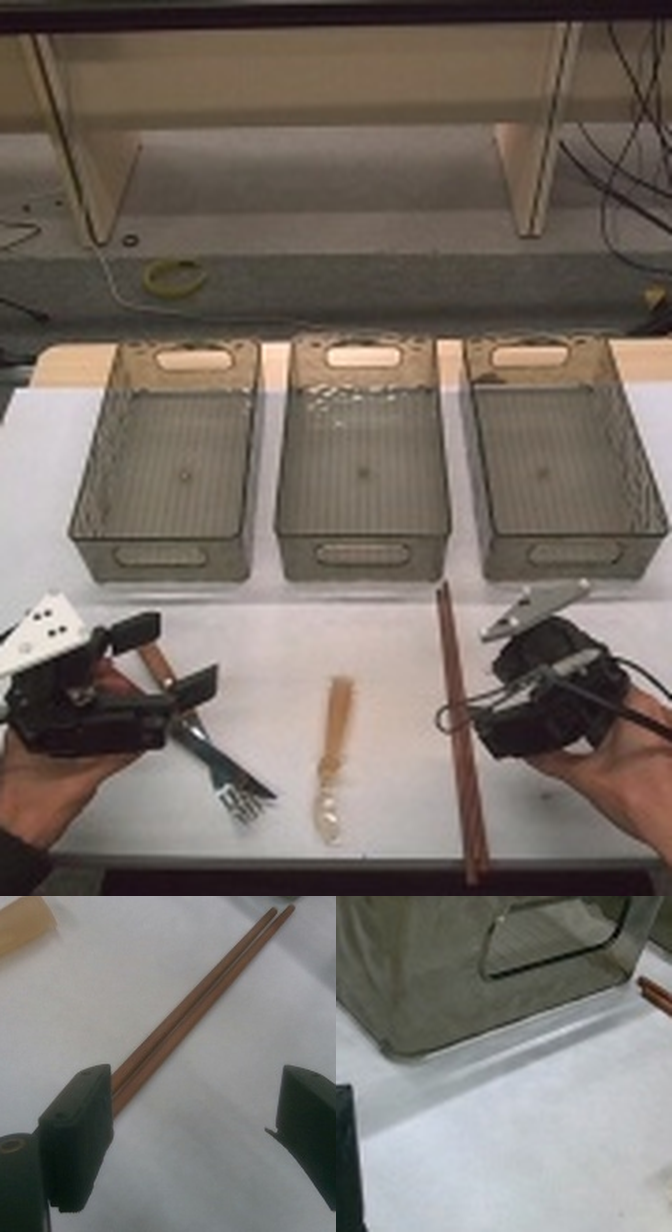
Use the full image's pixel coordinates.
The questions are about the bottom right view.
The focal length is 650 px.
1. how far is the point at (571, 987) from the point at (619, 954) in real life
a) 3.1 cm b) 4.4 cm
a) 3.1 cm
2. how far is the point at (409, 1149) from the point at (460, 1107) in real life
a) 3.0 cm b) 1.6 cm
a) 3.0 cm
3. how far is the point at (430, 1032) from the point at (571, 1119) in real life
a) 6.5 cm b) 10.8 cm
a) 6.5 cm
4. What's the distance to the point at (619, 954) from the camera position?
a) 51.7 cm b) 139.9 cm c) 31.5 cm d) 85.1 cm
c) 31.5 cm
5. What's the distance to the point at (409, 1149) from the camera position?
a) 22.8 cm b) 11.0 cm c) 5.3 cm
a) 22.8 cm
6. Let me know the depth of the point at (460, 1107).
a) 44.8 cm b) 24.9 cm c) 13.9 cm d) 7.7 cm
b) 24.9 cm
7. How far does the camera sit from the point at (559, 1011)?
a) 31.1 cm b) 93.4 cm c) 53.9 cm
a) 31.1 cm
8. For the point at (571, 987) and the point at (430, 1032), how much farther from the camera is the first?
a) 4.8 cm b) 2.3 cm c) 9.8 cm d) 20.2 cm
a) 4.8 cm
